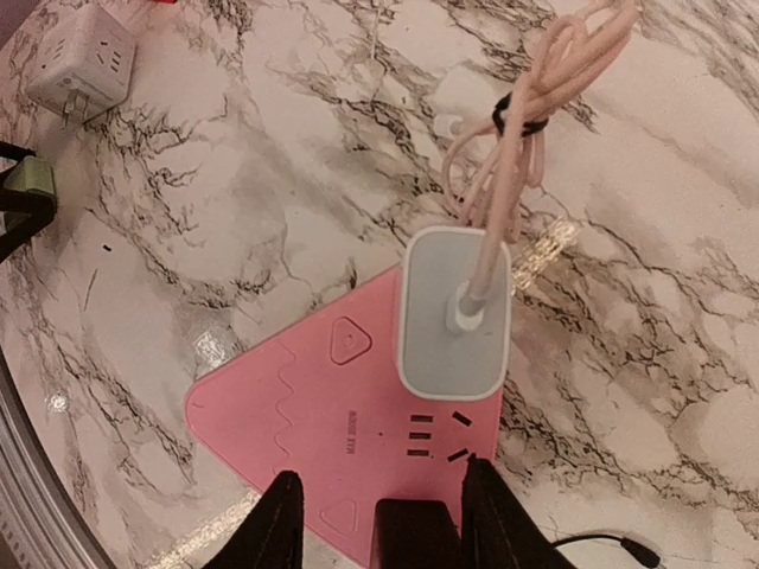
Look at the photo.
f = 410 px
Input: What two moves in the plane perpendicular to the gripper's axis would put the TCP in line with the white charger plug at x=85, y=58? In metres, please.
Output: 0.170 m left / 0.129 m up.
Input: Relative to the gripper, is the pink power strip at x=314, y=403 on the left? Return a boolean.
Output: True
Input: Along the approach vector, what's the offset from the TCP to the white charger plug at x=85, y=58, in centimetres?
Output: Roughly 15.8 cm.
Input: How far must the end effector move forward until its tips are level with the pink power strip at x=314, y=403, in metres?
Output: Roughly 0.042 m.
